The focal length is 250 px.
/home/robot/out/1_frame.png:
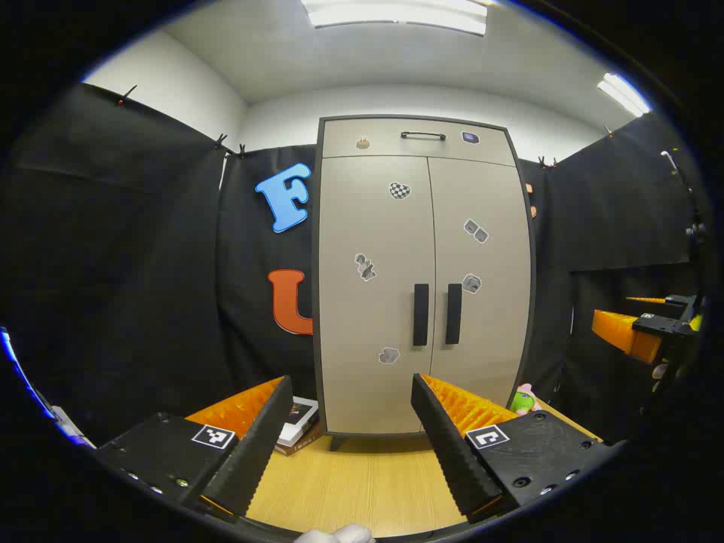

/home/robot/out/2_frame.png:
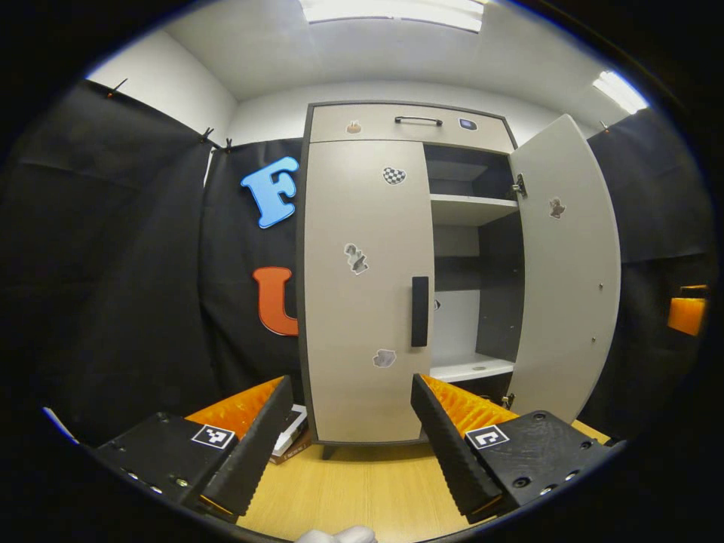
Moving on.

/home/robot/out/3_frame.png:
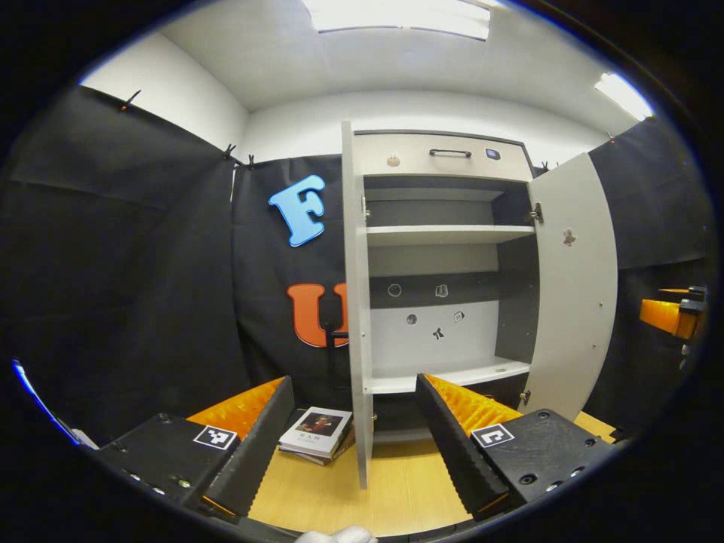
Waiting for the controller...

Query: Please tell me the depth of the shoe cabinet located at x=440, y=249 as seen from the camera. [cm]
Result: ~79.1 centimetres
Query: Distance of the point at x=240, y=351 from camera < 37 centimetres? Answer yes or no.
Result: No
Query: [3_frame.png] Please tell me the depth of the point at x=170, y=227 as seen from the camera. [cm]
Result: ~63.1 centimetres
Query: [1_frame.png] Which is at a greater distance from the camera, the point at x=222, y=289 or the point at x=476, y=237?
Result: The point at x=222, y=289
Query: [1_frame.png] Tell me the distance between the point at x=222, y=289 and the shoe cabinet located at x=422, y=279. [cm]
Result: ~87.1 centimetres
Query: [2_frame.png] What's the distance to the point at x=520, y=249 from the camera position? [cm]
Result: ~49.0 centimetres
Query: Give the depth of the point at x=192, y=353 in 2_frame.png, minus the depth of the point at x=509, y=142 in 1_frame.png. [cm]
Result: 23.0 centimetres
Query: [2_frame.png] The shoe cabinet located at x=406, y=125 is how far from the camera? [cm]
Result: ~46.9 centimetres
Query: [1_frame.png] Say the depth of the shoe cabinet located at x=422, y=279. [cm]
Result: ~51.1 centimetres
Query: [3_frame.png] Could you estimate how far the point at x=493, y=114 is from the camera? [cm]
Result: ~131.4 centimetres
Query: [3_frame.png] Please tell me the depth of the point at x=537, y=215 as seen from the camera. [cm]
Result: ~49.4 centimetres
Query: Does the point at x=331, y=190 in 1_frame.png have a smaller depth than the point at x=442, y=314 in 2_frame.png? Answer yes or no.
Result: Yes
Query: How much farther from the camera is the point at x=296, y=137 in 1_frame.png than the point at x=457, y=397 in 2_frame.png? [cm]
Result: 124.2 centimetres
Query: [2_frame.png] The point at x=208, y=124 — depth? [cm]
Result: ~110.7 centimetres
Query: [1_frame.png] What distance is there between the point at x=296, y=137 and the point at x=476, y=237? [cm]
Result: ~144.4 centimetres
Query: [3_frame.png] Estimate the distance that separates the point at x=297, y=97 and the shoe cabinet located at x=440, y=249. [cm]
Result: ~186.1 centimetres
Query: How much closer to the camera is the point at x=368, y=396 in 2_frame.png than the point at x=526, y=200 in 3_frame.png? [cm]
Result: 8.2 centimetres
